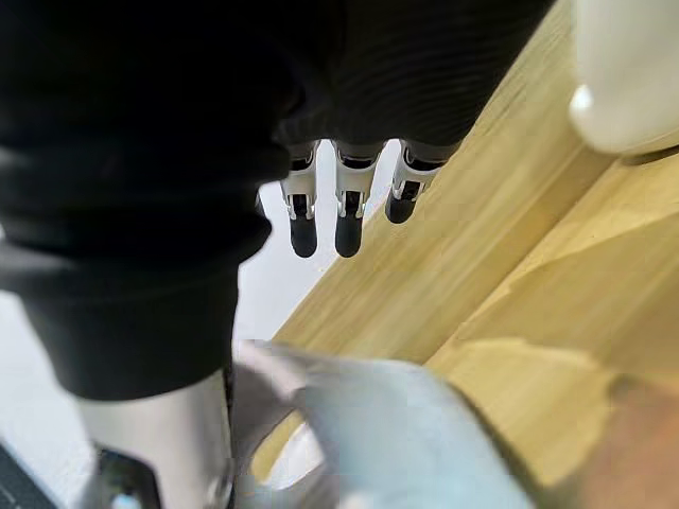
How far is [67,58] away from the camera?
0.113 ft

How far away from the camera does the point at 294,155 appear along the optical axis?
0.327ft

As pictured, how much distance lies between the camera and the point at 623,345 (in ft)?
0.23

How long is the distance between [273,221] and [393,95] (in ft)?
0.68

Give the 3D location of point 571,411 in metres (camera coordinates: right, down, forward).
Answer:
(0.051, 0.031, 0.067)

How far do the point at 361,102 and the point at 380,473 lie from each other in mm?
74

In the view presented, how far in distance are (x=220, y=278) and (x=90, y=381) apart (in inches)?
0.95

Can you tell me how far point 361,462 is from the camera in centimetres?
6.3

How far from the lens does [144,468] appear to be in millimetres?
54

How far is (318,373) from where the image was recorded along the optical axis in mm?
80

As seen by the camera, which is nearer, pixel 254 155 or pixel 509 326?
pixel 254 155

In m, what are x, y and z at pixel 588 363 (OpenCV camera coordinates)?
(0.060, 0.023, 0.073)

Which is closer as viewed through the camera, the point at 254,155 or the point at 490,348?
the point at 254,155

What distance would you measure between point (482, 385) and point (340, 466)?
5.4 cm

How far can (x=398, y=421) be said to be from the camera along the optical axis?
73 mm

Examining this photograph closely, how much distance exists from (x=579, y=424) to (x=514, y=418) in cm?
1.4

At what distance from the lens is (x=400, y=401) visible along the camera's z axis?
79 millimetres

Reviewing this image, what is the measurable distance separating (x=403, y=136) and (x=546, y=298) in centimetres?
7.8

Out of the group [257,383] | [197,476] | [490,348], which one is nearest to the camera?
[197,476]

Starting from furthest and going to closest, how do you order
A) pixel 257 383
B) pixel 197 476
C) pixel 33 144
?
pixel 257 383
pixel 197 476
pixel 33 144

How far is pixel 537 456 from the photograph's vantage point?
0.215 feet

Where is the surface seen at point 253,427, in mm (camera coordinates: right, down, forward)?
(-19, 41, 80)
